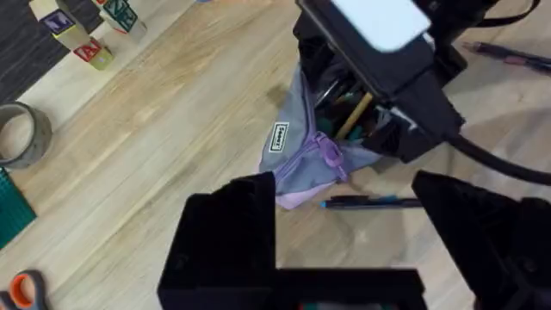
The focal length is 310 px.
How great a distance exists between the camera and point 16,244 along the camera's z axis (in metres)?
0.433

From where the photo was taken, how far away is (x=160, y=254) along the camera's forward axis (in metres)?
0.412

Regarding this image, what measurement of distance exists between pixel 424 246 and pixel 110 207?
412mm

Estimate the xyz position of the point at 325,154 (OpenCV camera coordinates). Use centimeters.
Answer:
(5.5, -0.4, 33.2)

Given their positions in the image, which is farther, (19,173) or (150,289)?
(19,173)

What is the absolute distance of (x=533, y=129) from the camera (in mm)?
398

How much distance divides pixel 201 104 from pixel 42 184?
255mm

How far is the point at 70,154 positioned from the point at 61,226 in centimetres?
10.2

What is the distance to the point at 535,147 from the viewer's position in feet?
1.290

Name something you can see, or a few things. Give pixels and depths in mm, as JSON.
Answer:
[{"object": "tape roll", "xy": [21, 133], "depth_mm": 468}, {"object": "bag", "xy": [301, 159], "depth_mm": 344}]

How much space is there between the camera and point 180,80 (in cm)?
46.1

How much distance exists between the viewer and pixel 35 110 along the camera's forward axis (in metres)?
0.455

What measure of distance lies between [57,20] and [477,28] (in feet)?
1.783

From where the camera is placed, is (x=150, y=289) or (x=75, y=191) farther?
(x=75, y=191)

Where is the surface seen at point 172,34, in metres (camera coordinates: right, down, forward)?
(-0.153, -0.188, 0.478)

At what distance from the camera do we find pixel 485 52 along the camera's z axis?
42.3cm

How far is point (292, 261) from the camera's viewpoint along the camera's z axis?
39.4 centimetres

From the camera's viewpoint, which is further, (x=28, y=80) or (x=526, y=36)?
(x=28, y=80)
